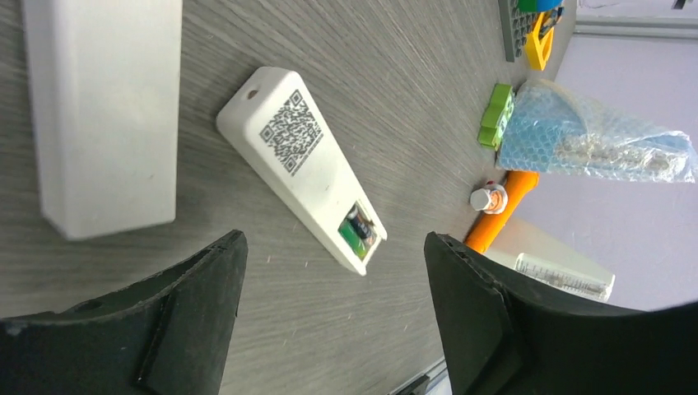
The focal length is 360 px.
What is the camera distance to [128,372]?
0.066 meters

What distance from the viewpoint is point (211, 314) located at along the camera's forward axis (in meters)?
0.106

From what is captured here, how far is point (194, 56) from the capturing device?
0.127 meters

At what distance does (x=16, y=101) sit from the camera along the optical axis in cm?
9.3

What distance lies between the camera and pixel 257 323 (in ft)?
0.658

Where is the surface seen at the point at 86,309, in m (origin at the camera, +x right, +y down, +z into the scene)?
(-0.055, 0.023, 0.074)

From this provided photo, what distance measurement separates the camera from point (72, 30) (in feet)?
0.260

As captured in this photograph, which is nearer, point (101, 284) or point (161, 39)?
point (161, 39)

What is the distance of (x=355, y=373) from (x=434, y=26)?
0.309m

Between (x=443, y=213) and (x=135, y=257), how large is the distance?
13.02 inches

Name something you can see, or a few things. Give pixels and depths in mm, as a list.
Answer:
- remote (305,164): 161 mm
- blue bubble-patterned bag (593,140): 436 mm
- black QR code (290,132): 147 mm

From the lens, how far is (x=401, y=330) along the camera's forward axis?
41.3 cm

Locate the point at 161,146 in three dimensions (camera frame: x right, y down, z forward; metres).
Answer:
(-0.054, -0.015, 0.103)

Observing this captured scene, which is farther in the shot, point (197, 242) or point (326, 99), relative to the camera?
point (326, 99)

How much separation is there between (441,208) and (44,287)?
0.348m

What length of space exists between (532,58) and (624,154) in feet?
0.571

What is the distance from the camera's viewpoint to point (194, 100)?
0.132 m

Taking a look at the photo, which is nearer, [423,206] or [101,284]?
[101,284]
